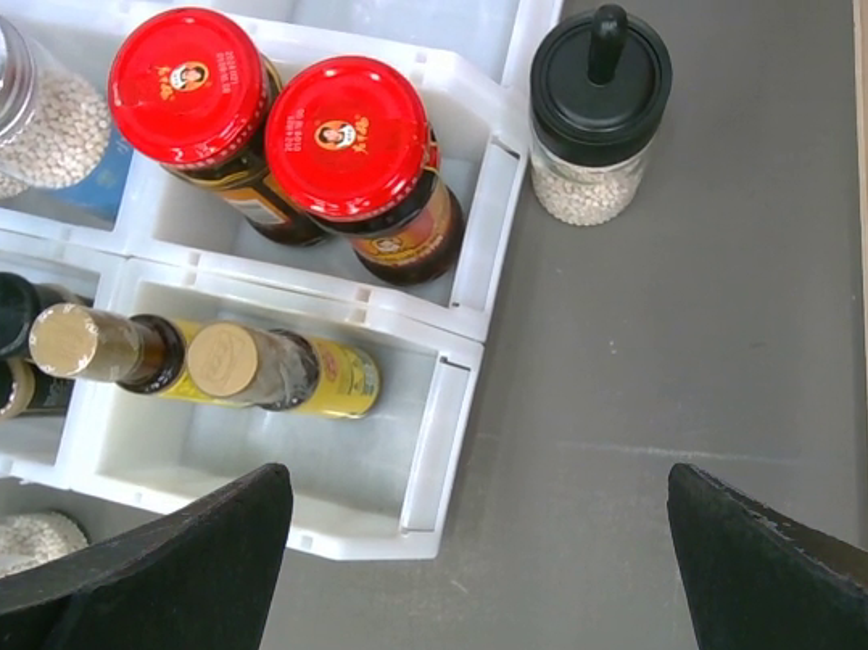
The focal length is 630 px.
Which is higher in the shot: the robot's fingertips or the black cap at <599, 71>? the black cap at <599, 71>
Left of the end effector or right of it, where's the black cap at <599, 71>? right
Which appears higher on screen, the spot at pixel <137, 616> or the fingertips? the fingertips
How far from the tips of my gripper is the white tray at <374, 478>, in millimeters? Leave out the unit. 239
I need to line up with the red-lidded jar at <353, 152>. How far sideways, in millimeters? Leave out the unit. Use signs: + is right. -51
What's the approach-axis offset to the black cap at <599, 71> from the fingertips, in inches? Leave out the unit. 7.3
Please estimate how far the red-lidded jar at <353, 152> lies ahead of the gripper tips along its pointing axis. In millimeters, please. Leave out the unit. 150
